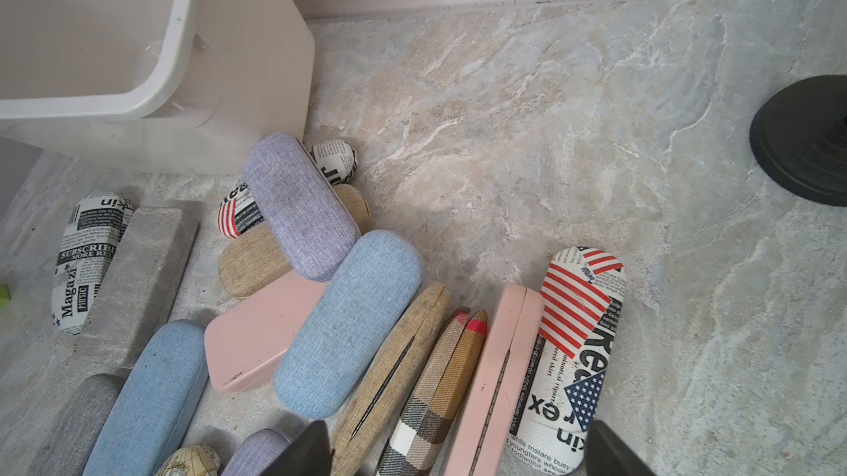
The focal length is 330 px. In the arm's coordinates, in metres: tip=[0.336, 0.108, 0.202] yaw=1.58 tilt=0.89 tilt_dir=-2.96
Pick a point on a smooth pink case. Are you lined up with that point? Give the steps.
Smooth pink case: pixel (497, 383)
Where the gripper would land if lowered straight down: (491, 418)
Error right in the picture ≈ 0.004 m
Error up in the picture ≈ 0.018 m
Picture right, in the arm's axes = (cos(yaw), sin(yaw)) = (cos(1.58), sin(1.58)) = (-0.009, 1.000)
Picture up, in the arm's axes = (-sin(yaw), cos(yaw)) = (-1.000, -0.009)
Move = error right · picture right + error up · picture up = 0.004 · (-0.009, 1.000) + 0.018 · (-1.000, -0.009) = (-0.018, 0.004) m
Goal = tip + move = (0.336, 0.108) + (-0.018, 0.004) = (0.318, 0.112) m
Length of the move = √((-0.018)² + 0.004²) = 0.018 m
Lined up (within 0.02 m)? 0.018 < 0.02, so yes
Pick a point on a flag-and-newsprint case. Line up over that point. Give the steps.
Flag-and-newsprint case: pixel (570, 359)
Where the gripper would land if lowered straight down: (491, 418)
Error right in the picture ≈ 0.055 m
Error up in the picture ≈ 0.034 m
Picture right, in the arm's axes = (cos(yaw), sin(yaw)) = (cos(1.58), sin(1.58)) = (-0.009, 1.000)
Picture up, in the arm's axes = (-sin(yaw), cos(yaw)) = (-1.000, -0.009)
Move = error right · picture right + error up · picture up = 0.055 · (-0.009, 1.000) + 0.034 · (-1.000, -0.009) = (-0.034, 0.055) m
Goal = tip + move = (0.336, 0.108) + (-0.034, 0.055) = (0.302, 0.163) m
Length of the move = √((-0.034)² + 0.055²) = 0.065 m
Lined up before the move (within 0.02 m)? 0.065 ≥ 0.02, so no
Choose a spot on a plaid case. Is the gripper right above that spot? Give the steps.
Plaid case: pixel (428, 408)
Where the gripper would land if lowered straight down: (491, 418)
Error right in the picture ≈ -0.044 m
Error up in the picture ≈ 0.004 m
Picture right, in the arm's axes = (cos(yaw), sin(yaw)) = (cos(1.58), sin(1.58)) = (-0.009, 1.000)
Picture up, in the arm's axes = (-sin(yaw), cos(yaw)) = (-1.000, -0.009)
Move = error right · picture right + error up · picture up = -0.044 · (-0.009, 1.000) + 0.004 · (-1.000, -0.009) = (-0.004, -0.044) m
Goal = tip + move = (0.336, 0.108) + (-0.004, -0.044) = (0.332, 0.064) m
Length of the move = √((-0.004)² + (-0.044)²) = 0.044 m
Lined up (within 0.02 m)? 0.044 ≥ 0.02, so no
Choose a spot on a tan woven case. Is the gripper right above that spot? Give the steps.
Tan woven case: pixel (391, 379)
Where the gripper would land if lowered straight down: (491, 418)
Error right in the picture ≈ -0.072 m
Error up in the picture ≈ 0.022 m
Picture right, in the arm's axes = (cos(yaw), sin(yaw)) = (cos(1.58), sin(1.58)) = (-0.009, 1.000)
Picture up, in the arm's axes = (-sin(yaw), cos(yaw)) = (-1.000, -0.009)
Move = error right · picture right + error up · picture up = -0.072 · (-0.009, 1.000) + 0.022 · (-1.000, -0.009) = (-0.021, -0.072) m
Goal = tip + move = (0.336, 0.108) + (-0.021, -0.072) = (0.315, 0.036) m
Length of the move = √((-0.021)² + (-0.072)²) = 0.075 m
Lined up (within 0.02 m)? 0.075 ≥ 0.02, so no
